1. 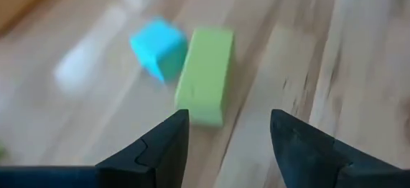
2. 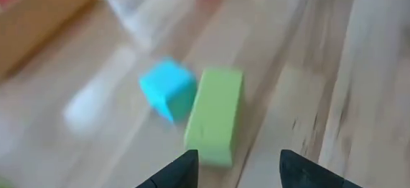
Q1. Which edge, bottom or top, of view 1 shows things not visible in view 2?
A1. bottom

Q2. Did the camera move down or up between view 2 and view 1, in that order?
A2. down

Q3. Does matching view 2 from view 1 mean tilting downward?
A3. no

